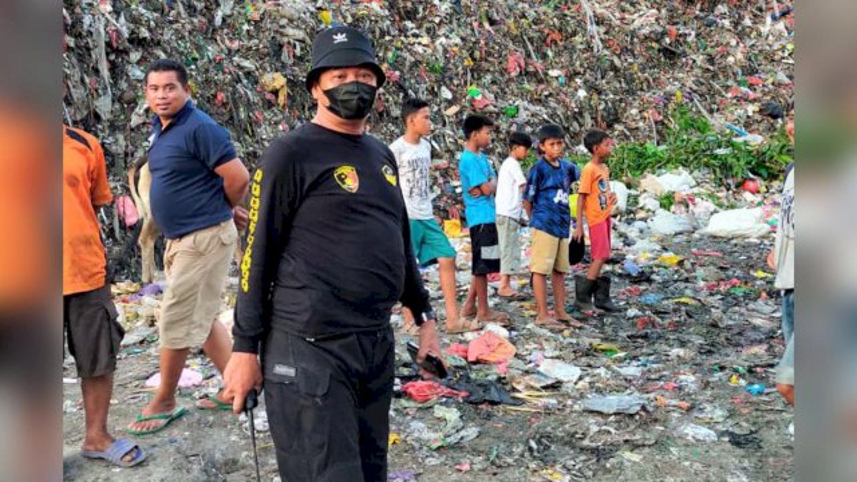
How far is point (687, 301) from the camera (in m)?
6.512
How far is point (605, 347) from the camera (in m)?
5.273
